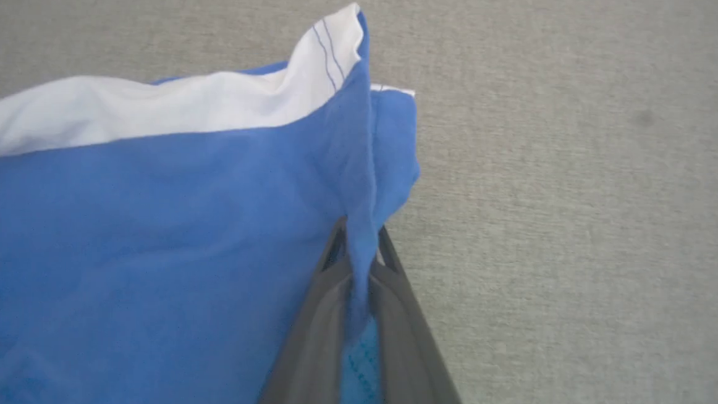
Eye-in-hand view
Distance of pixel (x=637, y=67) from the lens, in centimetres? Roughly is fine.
19 cm
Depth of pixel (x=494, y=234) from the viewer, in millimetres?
154 mm
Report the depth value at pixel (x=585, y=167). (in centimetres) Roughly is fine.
17 cm
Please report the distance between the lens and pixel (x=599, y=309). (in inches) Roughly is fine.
6 in
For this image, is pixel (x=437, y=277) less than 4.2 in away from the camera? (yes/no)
No
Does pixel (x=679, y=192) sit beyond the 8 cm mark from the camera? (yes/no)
Yes
